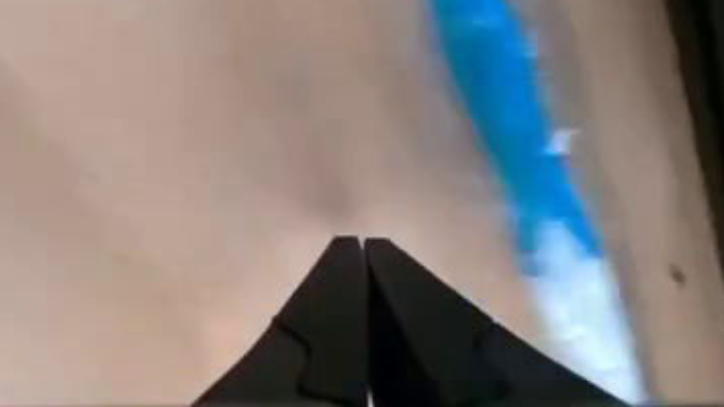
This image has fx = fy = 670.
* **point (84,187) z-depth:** 11cm
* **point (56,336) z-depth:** 12cm
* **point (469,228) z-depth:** 13cm
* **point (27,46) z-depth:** 10cm
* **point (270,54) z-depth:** 10cm
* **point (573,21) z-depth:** 11cm
